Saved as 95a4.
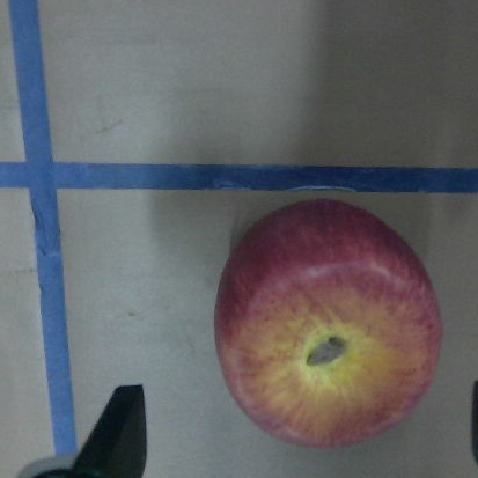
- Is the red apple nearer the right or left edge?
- Right
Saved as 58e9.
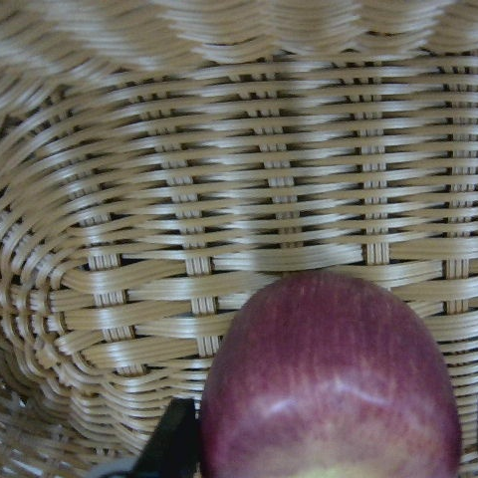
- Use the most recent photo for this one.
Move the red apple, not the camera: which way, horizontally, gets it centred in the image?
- Left
